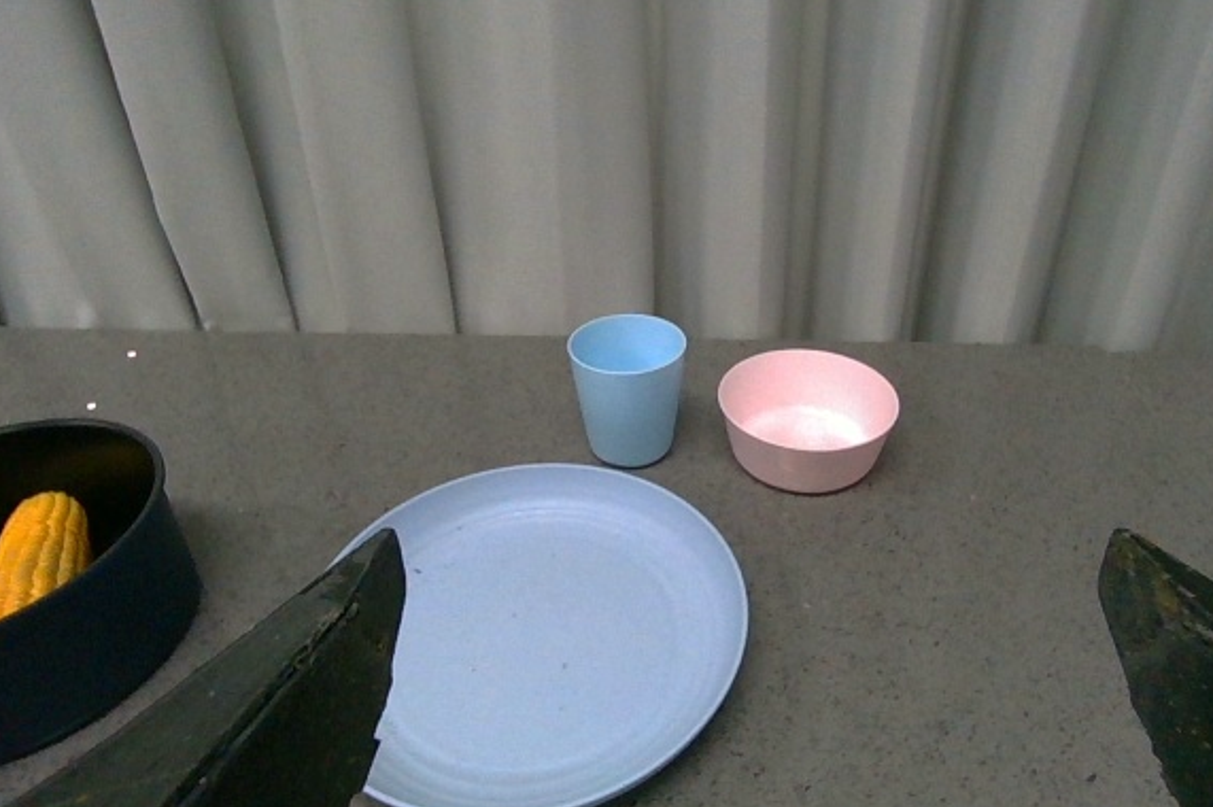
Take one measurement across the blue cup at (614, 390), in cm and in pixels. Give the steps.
Real span ~ 6.7 cm
Edges: (576, 390), (680, 390)
Apparent span = 680 - 576 = 104 px
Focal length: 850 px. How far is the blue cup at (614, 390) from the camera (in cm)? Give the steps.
Depth = focal length * real span / apparent span = 850 * 6.7 / 104 = 54.8 cm
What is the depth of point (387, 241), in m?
0.686
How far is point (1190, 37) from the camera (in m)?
0.597
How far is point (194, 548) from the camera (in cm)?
50.6
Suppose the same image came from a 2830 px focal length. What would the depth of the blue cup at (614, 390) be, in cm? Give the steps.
Depth = focal length * real span / apparent span = 2830 * 6.7 / 104 = 182.3 cm
